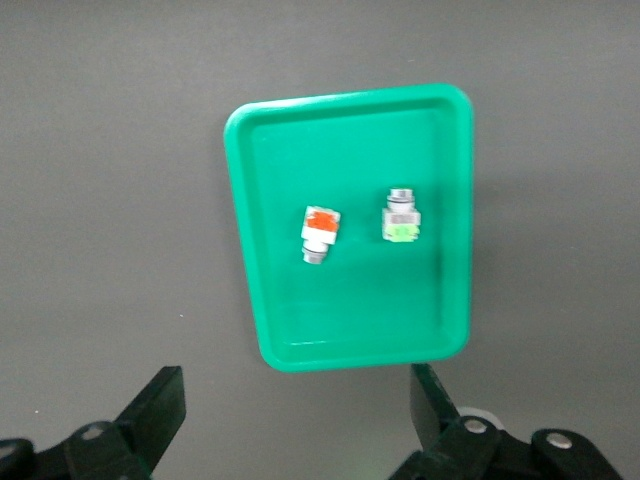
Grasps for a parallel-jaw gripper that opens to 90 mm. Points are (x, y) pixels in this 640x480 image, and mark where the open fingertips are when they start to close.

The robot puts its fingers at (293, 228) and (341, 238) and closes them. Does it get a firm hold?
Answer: Yes

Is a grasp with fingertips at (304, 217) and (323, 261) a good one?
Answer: No

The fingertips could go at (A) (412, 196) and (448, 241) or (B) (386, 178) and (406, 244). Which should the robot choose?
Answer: B

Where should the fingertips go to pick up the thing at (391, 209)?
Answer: [[374, 211], [423, 212]]

